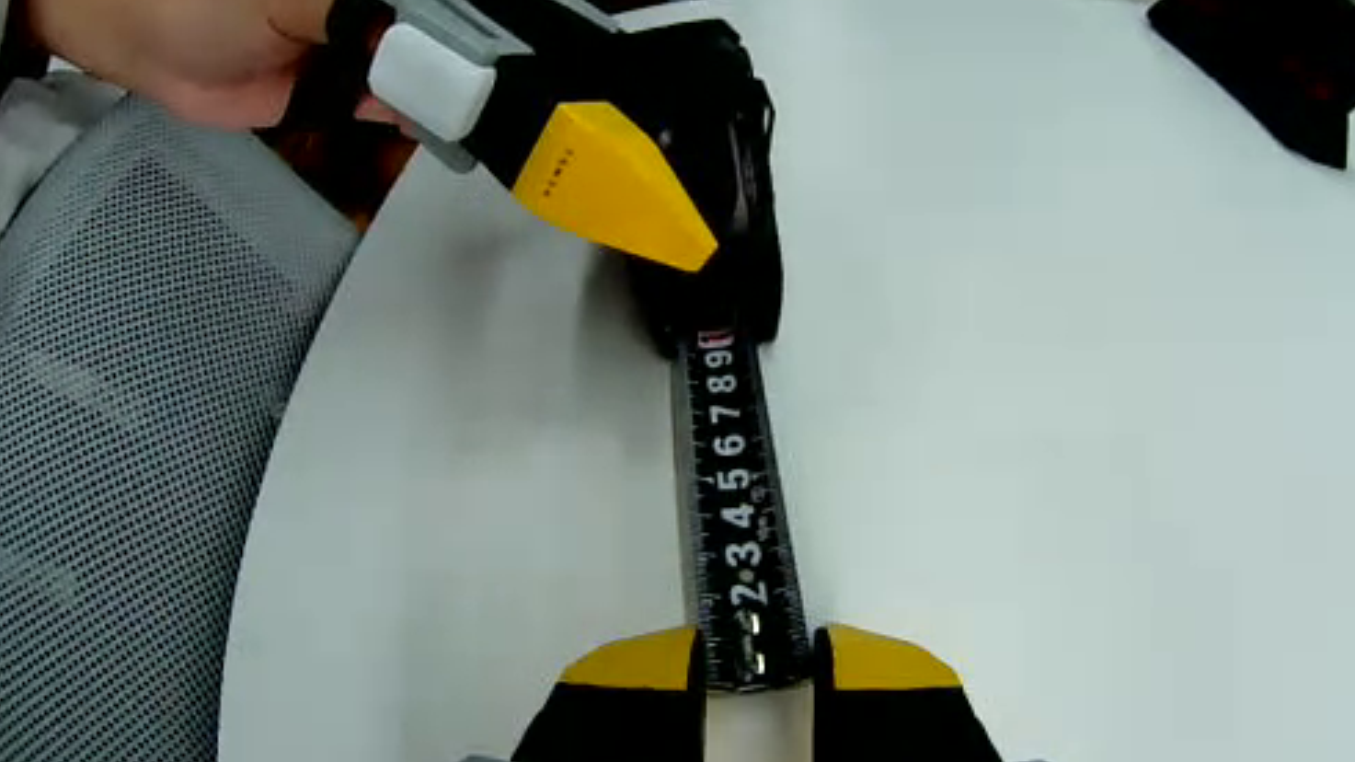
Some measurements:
the tape measure real width = 21 mm.
